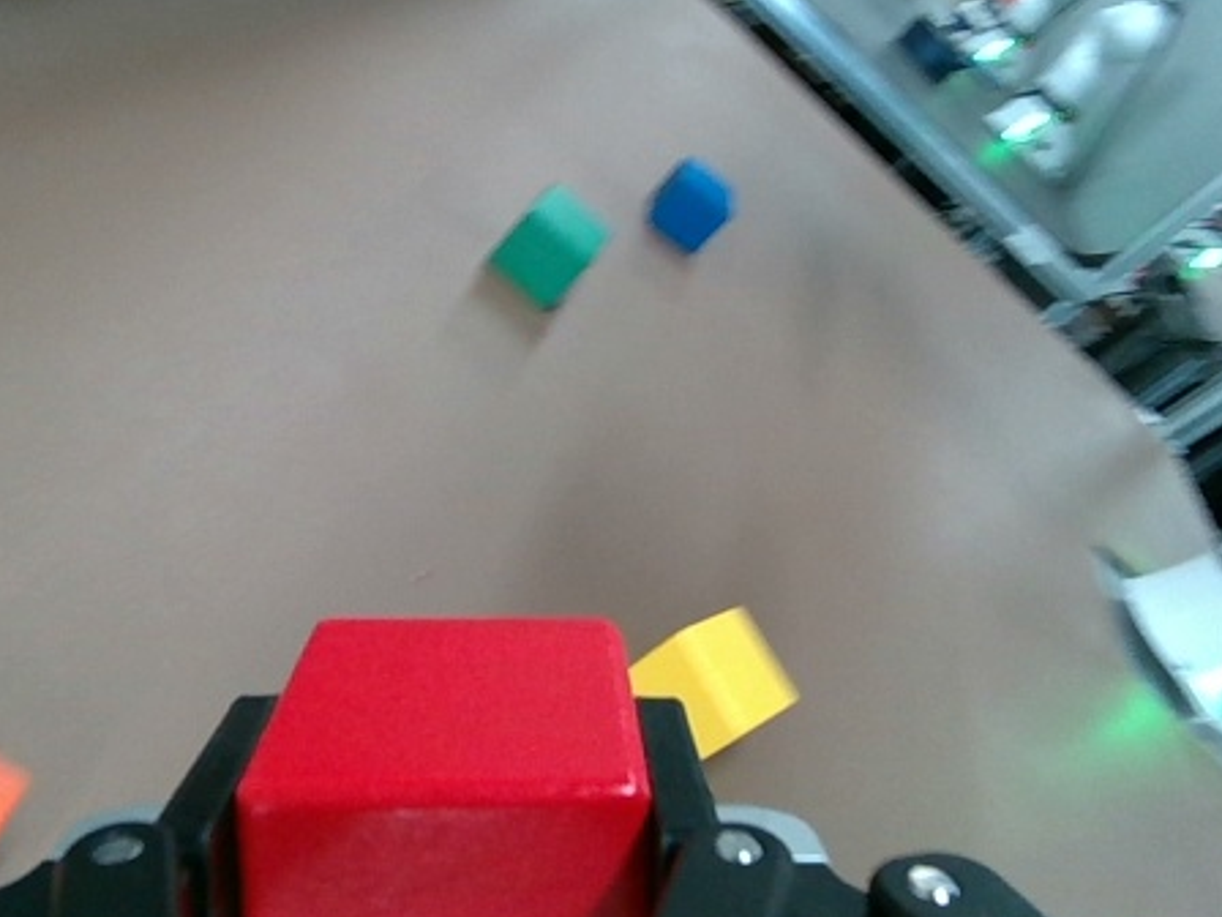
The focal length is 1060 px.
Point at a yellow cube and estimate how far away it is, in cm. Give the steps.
Location: (716, 667)
Opposite edges: (680, 634), (743, 733)
Span in the image = √((743 − 680)² + (733 − 634)²) = 117 px
Actual span ≈ 4.9 cm
Depth = focal length × actual span / span in the image = 1060 × 4.9 / 117 = 44.4 cm
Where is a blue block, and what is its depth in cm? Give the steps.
Location: (691, 203)
Opposite edges: (662, 234), (720, 176)
Span in the image = √((720 − 662)² + (234 − 176)²) = 82 px
Actual span ≈ 6.3 cm
Depth = focal length × actual span / span in the image = 1060 × 6.3 / 82 = 81.4 cm
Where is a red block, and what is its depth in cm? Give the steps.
Location: (443, 792)
Opposite edges: (238, 807), (650, 807)
Span in the image = 650 − 238 = 412 px
Actual span ≈ 4.9 cm
Depth = focal length × actual span / span in the image = 1060 × 4.9 / 412 = 12.6 cm
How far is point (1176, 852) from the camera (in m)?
0.722
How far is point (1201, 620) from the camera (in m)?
0.931
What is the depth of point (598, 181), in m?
0.850
